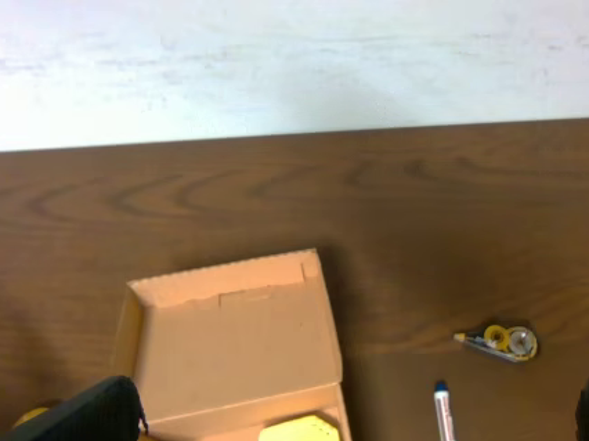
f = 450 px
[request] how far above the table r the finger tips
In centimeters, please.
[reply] I'd estimate 41.6 cm.
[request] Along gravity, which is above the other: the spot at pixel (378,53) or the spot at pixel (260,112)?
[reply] It's the spot at pixel (378,53).
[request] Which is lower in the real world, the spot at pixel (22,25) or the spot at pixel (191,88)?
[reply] The spot at pixel (191,88) is lower.
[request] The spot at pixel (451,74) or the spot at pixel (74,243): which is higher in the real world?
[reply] It's the spot at pixel (451,74).
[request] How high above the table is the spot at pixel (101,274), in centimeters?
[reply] It's 0.0 cm up.
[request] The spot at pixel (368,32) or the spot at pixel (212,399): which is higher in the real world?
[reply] It's the spot at pixel (368,32).
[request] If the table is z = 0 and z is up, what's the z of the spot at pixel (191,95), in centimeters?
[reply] It's 8.2 cm up.
